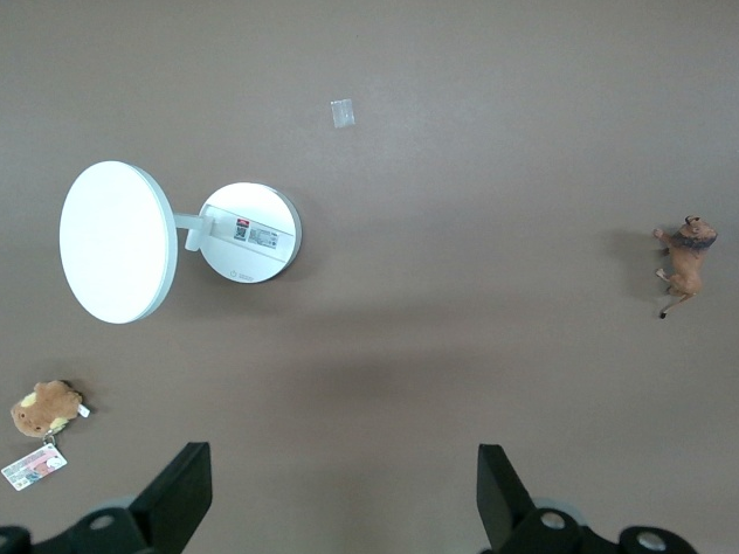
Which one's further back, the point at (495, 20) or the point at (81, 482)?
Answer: Probably the point at (81, 482).
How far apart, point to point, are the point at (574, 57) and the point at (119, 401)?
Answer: I get 718 millimetres.
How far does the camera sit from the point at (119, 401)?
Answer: Roughly 612 millimetres.
